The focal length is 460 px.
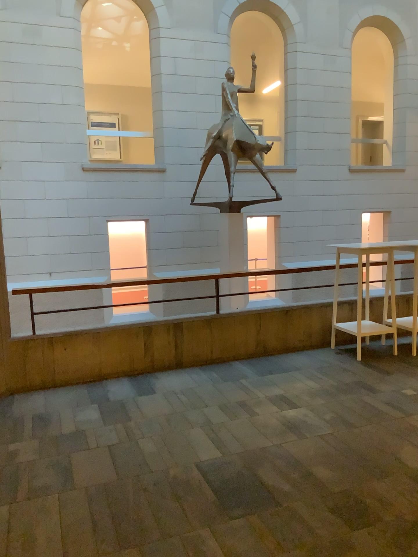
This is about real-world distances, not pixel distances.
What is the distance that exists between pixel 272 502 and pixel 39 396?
2425 millimetres

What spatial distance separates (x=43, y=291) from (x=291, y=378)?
2.44m

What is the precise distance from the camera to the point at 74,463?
2.92 meters

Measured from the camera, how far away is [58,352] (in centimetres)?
432

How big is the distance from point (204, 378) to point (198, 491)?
184 centimetres

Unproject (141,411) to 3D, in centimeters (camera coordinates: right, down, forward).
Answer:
(-53, 110, 367)

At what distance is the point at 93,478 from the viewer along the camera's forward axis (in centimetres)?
274

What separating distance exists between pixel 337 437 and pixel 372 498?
0.68 m

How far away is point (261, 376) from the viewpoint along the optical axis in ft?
14.4

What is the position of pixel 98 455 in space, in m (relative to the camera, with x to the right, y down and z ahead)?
(-0.72, 1.19, 3.02)

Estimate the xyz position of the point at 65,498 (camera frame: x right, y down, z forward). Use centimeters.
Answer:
(-79, 125, 256)

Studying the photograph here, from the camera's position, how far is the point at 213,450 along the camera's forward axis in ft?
9.95

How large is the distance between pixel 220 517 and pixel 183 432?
97 cm

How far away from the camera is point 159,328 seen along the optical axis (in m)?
4.71

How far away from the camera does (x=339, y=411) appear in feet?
11.7

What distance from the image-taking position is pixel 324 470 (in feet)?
9.06

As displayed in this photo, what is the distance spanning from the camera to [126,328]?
180 inches
